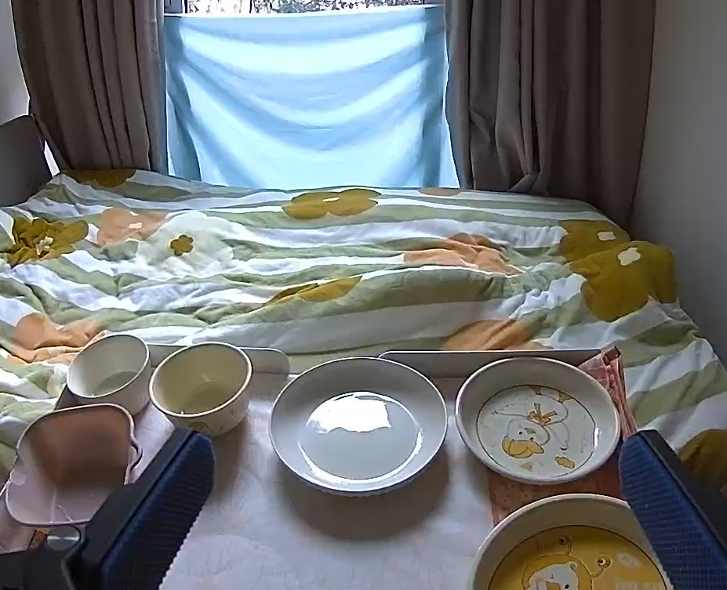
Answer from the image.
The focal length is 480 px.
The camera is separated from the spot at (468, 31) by 1.225 metres.
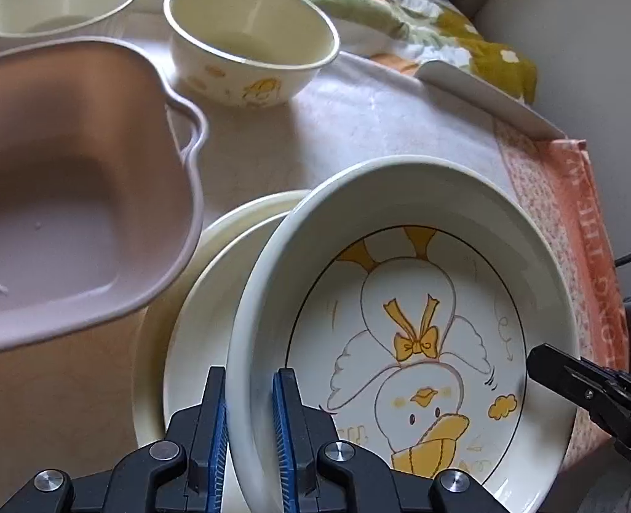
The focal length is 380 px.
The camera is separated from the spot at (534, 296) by 0.171 metres.
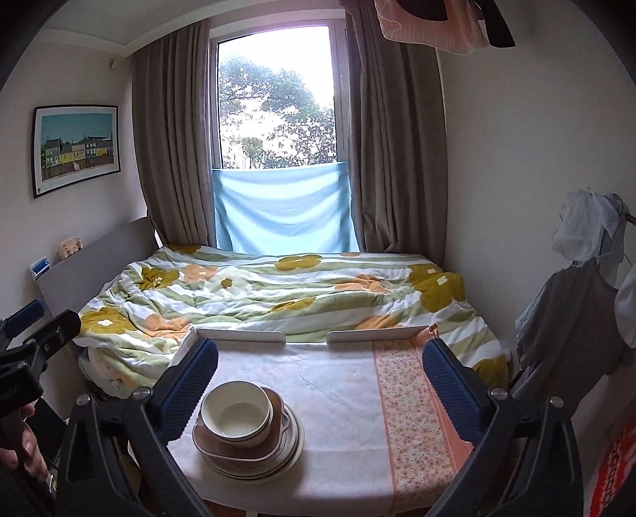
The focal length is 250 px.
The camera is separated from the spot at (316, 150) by 1.490 metres.
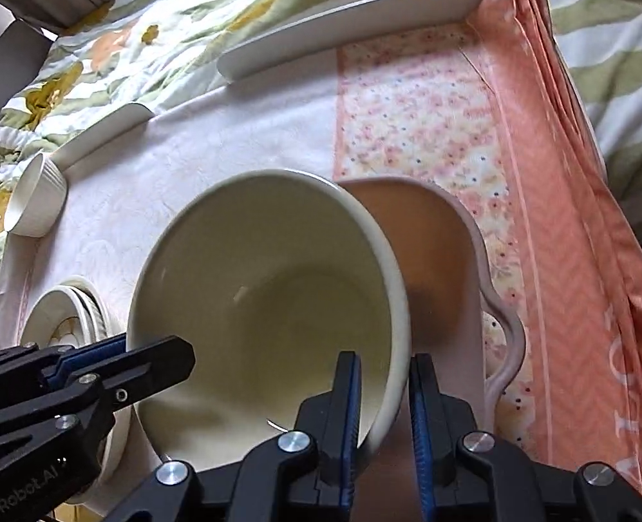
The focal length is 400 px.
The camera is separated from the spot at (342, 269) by 0.161 metres.
